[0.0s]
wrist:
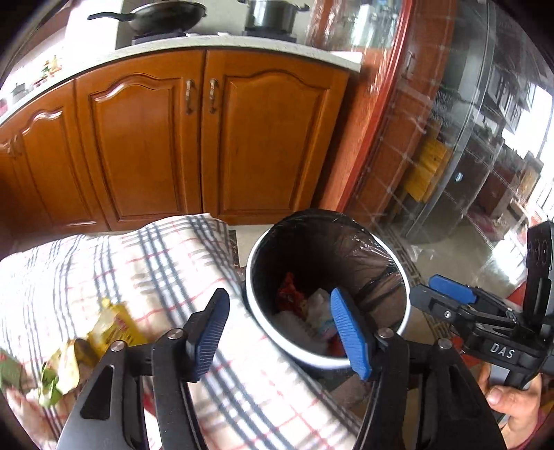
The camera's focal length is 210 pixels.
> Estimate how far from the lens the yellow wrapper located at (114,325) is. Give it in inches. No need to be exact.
5 in or so.
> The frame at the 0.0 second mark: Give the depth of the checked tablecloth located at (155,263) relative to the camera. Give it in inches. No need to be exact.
That's 9 in.
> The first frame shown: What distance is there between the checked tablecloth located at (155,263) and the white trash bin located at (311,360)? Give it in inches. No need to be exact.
Somewhere around 8 in.
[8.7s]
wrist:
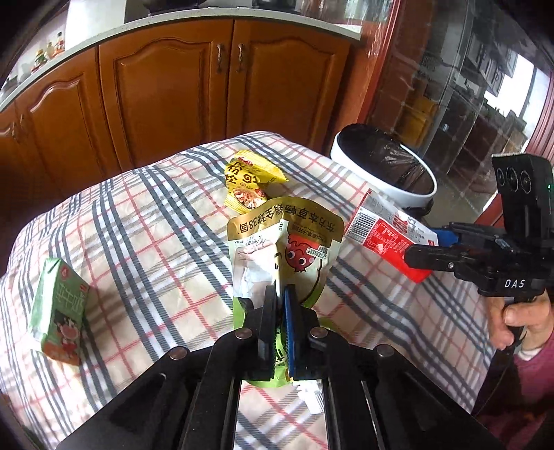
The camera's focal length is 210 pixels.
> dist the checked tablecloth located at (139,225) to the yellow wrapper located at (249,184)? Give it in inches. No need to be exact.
5 in or so.
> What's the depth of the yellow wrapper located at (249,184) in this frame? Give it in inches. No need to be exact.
It's 8 in away.
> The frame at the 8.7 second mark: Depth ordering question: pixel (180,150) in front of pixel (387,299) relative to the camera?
no
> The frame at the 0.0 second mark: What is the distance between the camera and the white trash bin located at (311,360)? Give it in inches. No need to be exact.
I'd estimate 7 in.
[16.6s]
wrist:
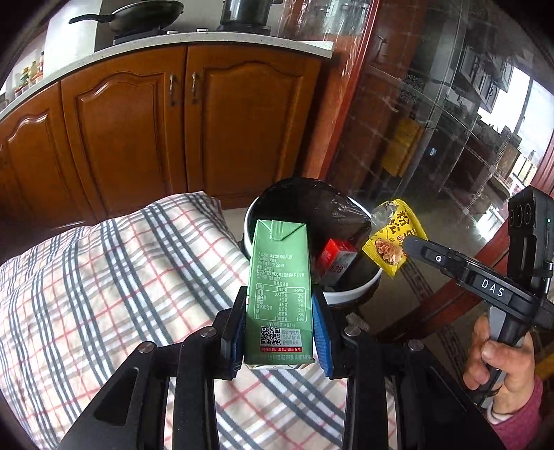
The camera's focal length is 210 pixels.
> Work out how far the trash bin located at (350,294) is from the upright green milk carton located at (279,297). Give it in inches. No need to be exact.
About 6 in.
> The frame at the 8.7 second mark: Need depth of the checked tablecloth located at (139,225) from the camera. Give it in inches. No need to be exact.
That's 8 in.
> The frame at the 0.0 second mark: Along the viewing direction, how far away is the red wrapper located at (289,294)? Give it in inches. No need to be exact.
That's 13 in.
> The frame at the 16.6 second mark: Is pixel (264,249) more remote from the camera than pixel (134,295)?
no
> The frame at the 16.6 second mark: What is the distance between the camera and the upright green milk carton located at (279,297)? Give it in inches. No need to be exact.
Roughly 4 in from the viewpoint.
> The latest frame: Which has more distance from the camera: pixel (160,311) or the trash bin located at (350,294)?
That's the trash bin located at (350,294).
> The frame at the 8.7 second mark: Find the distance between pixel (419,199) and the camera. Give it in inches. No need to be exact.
Roughly 11 in.
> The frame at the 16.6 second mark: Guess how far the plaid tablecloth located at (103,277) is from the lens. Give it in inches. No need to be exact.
Depth: 8 in.
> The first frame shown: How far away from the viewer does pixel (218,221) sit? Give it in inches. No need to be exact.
Roughly 14 in from the viewpoint.
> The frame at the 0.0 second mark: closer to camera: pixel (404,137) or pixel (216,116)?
I'd say pixel (404,137).
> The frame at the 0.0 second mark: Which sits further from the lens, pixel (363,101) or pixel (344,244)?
That's pixel (363,101).
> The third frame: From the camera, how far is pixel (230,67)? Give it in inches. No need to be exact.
Its depth is about 19 in.
